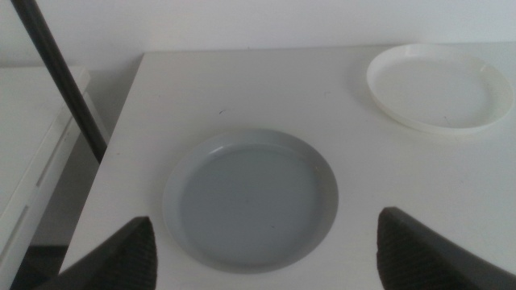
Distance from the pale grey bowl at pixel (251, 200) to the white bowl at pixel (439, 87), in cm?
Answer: 33.2 cm
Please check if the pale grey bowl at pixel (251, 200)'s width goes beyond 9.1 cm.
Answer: Yes
